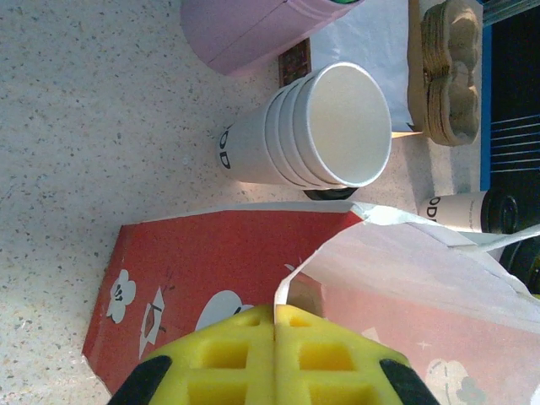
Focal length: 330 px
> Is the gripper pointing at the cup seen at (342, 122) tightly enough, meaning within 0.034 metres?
No
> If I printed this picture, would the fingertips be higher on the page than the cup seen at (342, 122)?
No
